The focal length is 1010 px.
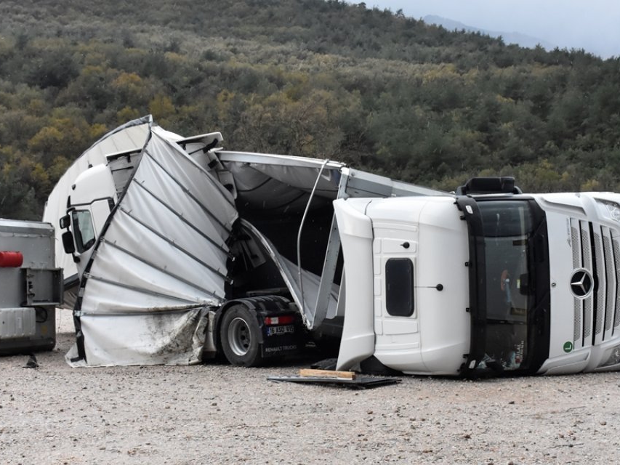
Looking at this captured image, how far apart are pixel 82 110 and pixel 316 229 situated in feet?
139

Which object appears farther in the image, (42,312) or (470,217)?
(42,312)

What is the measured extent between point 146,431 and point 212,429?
530mm

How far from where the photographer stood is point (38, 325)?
15559mm

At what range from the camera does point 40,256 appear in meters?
15.6

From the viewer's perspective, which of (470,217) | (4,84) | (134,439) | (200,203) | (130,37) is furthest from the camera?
(130,37)

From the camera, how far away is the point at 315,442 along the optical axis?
733 cm

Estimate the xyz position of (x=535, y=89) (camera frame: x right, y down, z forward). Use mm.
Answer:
(12841, -8182, 57008)

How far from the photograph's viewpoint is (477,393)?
9413mm

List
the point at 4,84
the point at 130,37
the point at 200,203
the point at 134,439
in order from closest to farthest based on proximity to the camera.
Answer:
the point at 134,439 → the point at 200,203 → the point at 4,84 → the point at 130,37

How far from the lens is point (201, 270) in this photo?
13.3m

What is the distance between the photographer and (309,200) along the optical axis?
42.4 feet

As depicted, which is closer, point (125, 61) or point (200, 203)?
point (200, 203)

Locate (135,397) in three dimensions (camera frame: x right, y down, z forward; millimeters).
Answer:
(-1755, 1657, 10178)

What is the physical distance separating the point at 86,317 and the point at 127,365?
878 millimetres

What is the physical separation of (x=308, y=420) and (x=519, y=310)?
9.43 feet

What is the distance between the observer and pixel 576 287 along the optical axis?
33.5ft

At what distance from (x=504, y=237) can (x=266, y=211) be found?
508cm

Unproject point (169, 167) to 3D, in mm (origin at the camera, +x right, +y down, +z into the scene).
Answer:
(-1886, -875, 13589)

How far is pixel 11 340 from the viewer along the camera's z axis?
14.9 meters

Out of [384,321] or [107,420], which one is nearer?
[107,420]

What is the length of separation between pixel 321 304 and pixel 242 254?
302cm

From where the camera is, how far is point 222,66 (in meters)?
67.2
